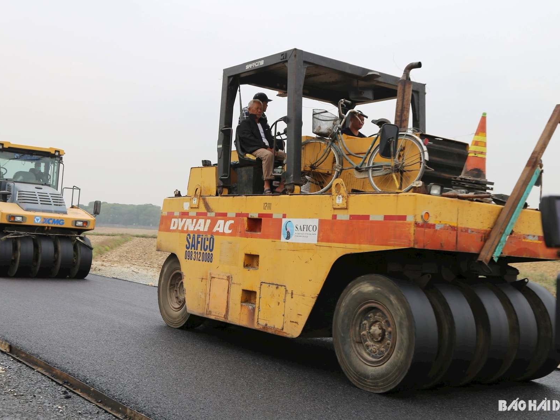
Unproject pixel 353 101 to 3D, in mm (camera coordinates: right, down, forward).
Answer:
(846, -1246, 7501)

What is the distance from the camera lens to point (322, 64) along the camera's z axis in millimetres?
6325

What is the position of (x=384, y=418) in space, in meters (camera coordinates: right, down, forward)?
(0.66, 1.32, 4.14)

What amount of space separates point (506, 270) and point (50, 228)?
11036mm

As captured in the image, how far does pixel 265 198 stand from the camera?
242 inches

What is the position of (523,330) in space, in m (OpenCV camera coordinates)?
(1.89, 0.94, 5.10)

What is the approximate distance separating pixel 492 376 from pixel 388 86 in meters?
3.37

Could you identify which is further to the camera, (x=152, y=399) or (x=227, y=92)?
(x=227, y=92)

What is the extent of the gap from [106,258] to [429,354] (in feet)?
68.3

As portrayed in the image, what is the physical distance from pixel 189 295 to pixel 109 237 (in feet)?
133

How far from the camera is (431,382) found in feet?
15.6

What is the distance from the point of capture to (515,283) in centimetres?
553

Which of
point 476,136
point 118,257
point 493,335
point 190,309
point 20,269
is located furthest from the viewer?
point 118,257

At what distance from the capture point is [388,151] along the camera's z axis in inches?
203

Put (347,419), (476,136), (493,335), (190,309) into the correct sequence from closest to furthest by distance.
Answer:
(347,419) < (493,335) < (476,136) < (190,309)

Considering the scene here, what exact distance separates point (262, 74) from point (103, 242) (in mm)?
31299

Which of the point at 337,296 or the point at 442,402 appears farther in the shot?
the point at 337,296

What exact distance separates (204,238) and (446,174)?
274 cm

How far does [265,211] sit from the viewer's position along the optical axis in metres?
6.12

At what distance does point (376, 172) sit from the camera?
582 centimetres

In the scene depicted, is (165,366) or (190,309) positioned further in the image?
(190,309)

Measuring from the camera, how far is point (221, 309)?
6537 mm

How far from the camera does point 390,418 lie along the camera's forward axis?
4162 millimetres
